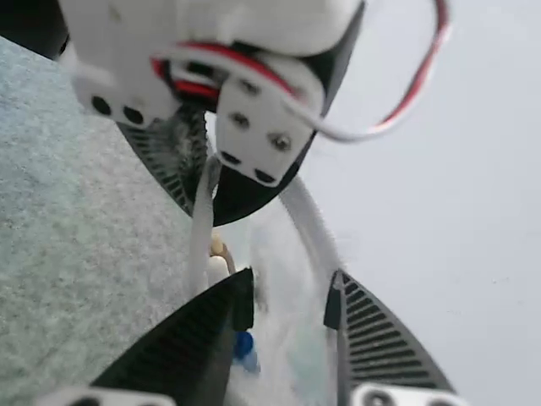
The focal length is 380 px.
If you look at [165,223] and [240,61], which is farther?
[165,223]

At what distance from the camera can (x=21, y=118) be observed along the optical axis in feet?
1.12

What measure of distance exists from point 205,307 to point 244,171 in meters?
0.04

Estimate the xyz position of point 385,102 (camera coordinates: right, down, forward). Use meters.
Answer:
(0.126, -0.118, 0.447)

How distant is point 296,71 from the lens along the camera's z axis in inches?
3.01

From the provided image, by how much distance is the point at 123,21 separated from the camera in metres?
0.08

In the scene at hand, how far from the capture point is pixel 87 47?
0.09 metres

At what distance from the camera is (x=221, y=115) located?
0.09 meters

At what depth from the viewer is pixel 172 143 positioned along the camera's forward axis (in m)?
0.12

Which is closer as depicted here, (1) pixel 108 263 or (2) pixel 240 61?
(2) pixel 240 61

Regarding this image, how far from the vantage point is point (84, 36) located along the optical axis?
9.1cm

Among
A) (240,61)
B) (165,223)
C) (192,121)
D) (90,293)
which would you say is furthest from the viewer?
(165,223)

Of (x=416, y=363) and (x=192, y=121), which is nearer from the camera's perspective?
(x=416, y=363)

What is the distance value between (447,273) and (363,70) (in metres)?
0.26

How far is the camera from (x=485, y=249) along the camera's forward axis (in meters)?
0.37

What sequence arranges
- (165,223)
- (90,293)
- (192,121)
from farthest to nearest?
(165,223) → (90,293) → (192,121)

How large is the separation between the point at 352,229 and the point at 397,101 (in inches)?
6.20

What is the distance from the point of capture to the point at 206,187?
0.13m

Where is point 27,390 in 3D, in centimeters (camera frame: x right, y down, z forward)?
(-12.8, 9.5, 19.3)

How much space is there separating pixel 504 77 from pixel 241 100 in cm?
39.2

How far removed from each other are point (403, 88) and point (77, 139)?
35.4cm

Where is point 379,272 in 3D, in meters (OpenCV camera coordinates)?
(0.114, 0.078, 0.427)

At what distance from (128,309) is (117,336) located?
25mm
